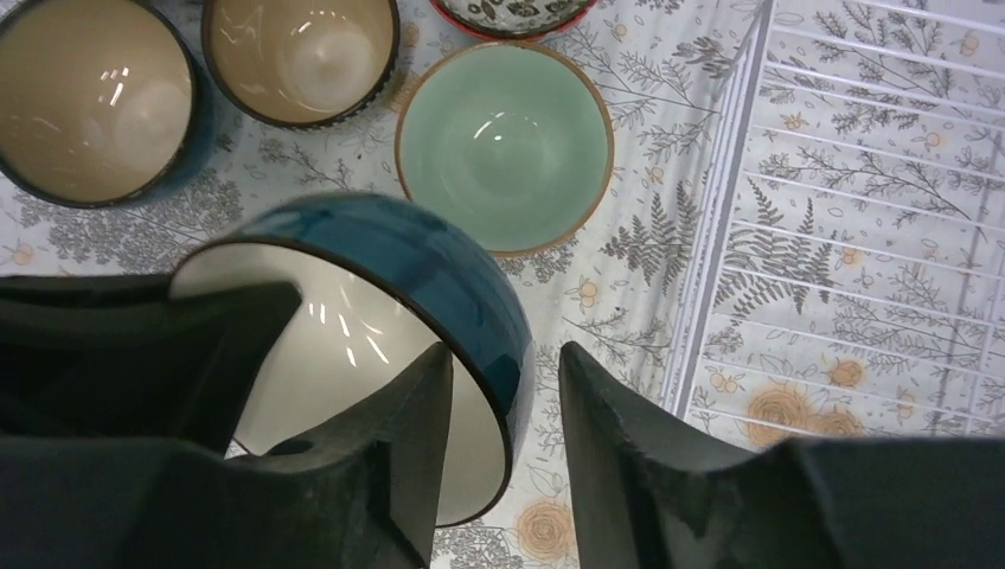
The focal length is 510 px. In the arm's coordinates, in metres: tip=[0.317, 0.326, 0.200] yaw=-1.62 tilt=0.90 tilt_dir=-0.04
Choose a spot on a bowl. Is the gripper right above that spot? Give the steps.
Bowl: pixel (504, 142)
Spot straight below the gripper: (504, 353)
Offset right in the image ≈ -0.005 m
Offset up in the image ≈ 0.121 m
Image right, in the arm's axes = (cos(yaw), sin(yaw)) = (cos(-1.62), sin(-1.62)) = (-0.049, -0.999)
Image up, in the arm's axes = (-sin(yaw), cos(yaw)) = (0.999, -0.049)
Move = offset right × image right + offset up × image up = -0.005 × (-0.049, -0.999) + 0.121 × (0.999, -0.049) = (0.121, -0.001) m
Goal = tip + move = (0.317, 0.326) + (0.121, -0.001) = (0.438, 0.325) m
Distance to move = √(0.121² + (-0.001)²) = 0.121 m
Lined up (within 0.02 m)? 0.121 ≥ 0.02, so no
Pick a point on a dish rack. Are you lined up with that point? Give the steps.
Dish rack: pixel (839, 340)
Spot straight below the gripper: (504, 353)
Offset right in the image ≈ 0.220 m
Offset up in the image ≈ -0.012 m, ignoring height (the point only appears above the landing spot because of the viewpoint)
Image right, in the arm's axes = (cos(yaw), sin(yaw)) = (cos(-1.62), sin(-1.62)) = (-0.049, -0.999)
Image up, in the arm's axes = (-sin(yaw), cos(yaw)) = (0.999, -0.049)
Move = offset right × image right + offset up × image up = 0.220 × (-0.049, -0.999) + (-0.012) × (0.999, -0.049) = (-0.023, -0.219) m
Goal = tip + move = (0.317, 0.326) + (-0.023, -0.219) = (0.294, 0.107) m
Distance to move = √((-0.023)² + (-0.219)²) = 0.220 m
Lined up (within 0.02 m)? 0.220 ≥ 0.02, so no
